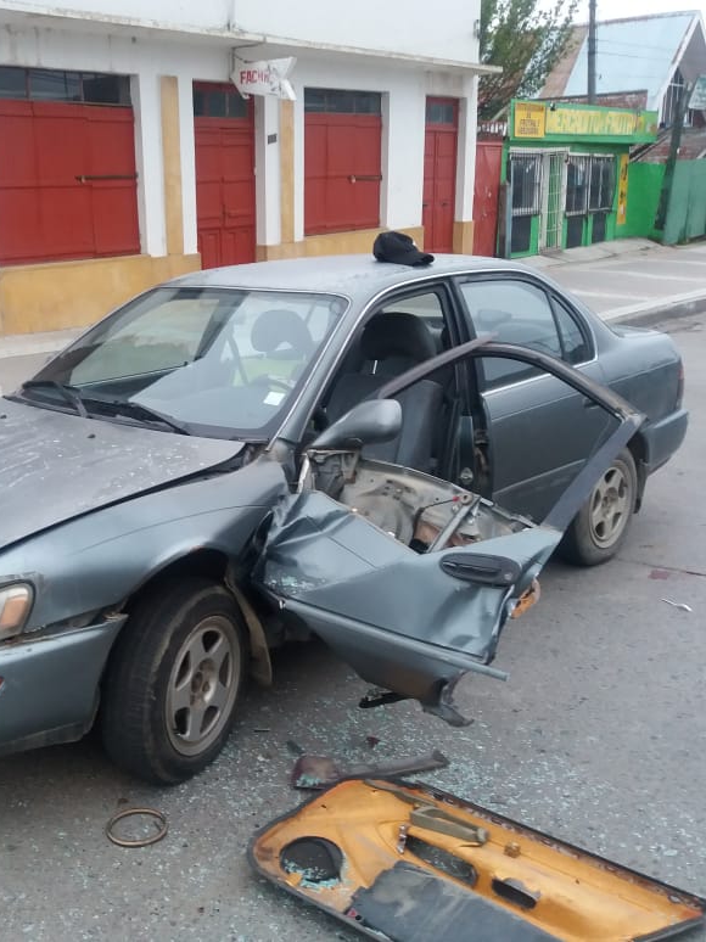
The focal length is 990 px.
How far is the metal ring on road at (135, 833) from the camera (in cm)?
299.8
